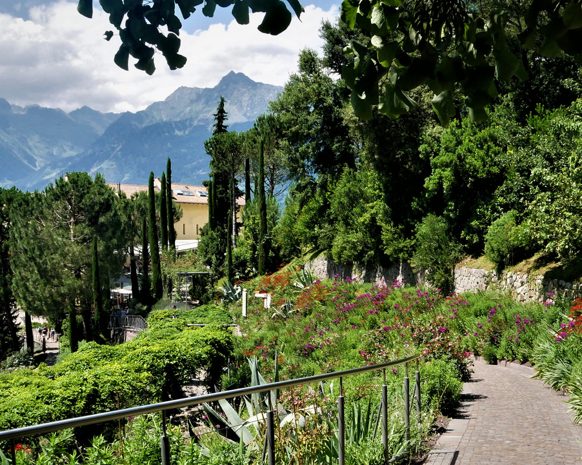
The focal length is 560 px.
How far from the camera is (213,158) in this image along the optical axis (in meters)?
51.9

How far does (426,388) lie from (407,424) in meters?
2.00

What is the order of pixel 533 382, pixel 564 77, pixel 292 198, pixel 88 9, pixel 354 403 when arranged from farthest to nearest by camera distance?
pixel 292 198 > pixel 564 77 > pixel 533 382 > pixel 354 403 > pixel 88 9

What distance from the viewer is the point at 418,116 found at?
25855mm

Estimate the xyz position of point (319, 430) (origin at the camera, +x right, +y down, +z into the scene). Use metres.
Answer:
(0.27, 1.83, 5.02)

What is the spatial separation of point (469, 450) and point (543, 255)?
530 inches

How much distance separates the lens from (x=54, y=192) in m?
38.4

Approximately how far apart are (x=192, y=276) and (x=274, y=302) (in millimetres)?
24267

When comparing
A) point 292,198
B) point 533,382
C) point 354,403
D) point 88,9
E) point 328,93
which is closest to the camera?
point 88,9

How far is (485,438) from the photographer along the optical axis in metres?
6.86

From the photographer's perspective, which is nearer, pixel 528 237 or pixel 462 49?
pixel 462 49

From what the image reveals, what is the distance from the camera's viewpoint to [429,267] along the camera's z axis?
73.4 feet

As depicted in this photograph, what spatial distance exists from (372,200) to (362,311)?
12989 millimetres

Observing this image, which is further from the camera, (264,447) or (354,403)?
(354,403)

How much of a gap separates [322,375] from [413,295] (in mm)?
11861

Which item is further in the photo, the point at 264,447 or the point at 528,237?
the point at 528,237

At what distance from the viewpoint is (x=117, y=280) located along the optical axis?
146ft

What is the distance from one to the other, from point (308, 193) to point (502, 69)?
35243mm

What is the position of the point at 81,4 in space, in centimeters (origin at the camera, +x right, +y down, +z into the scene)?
(-87, -95, 242)

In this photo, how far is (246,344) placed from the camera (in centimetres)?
1647

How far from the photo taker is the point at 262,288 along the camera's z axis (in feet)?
85.5

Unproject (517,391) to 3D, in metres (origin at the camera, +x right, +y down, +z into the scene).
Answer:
(4.15, 2.91, 9.88)

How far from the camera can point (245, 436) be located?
516 centimetres
